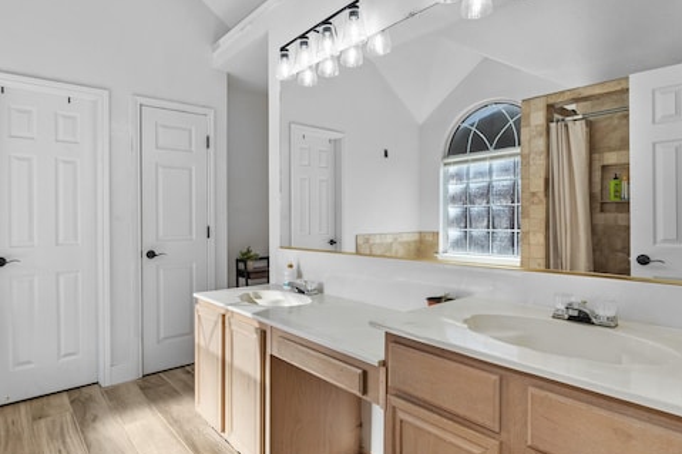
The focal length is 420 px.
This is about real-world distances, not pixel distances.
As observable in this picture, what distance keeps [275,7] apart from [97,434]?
277 cm

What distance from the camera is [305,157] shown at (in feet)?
8.12

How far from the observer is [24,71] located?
2.67 meters

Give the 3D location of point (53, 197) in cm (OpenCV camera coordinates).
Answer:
(-195, -20, 282)

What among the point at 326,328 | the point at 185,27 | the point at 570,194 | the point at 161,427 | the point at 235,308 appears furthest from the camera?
the point at 185,27

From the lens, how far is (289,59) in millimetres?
2558

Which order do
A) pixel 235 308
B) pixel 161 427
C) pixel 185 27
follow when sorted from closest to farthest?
pixel 235 308, pixel 161 427, pixel 185 27

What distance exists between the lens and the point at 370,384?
1.39 metres

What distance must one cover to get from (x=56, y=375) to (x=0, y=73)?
1.99 m

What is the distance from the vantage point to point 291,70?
254cm

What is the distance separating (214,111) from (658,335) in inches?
129

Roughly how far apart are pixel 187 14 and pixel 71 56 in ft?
3.09

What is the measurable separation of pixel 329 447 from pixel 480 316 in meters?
1.12

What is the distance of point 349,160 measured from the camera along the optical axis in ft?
7.01

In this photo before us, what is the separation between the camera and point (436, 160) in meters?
1.72

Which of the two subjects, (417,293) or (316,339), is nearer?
(316,339)

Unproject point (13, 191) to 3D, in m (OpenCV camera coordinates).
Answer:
(-2.11, -0.23, 2.68)

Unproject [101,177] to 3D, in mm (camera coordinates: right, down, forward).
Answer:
(-1695, -353, 2964)

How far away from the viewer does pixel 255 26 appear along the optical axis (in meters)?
2.95

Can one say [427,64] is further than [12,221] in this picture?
No

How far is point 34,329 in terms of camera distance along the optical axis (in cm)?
277

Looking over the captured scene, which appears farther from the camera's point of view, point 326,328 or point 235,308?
point 235,308

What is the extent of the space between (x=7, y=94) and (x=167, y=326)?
6.25 feet
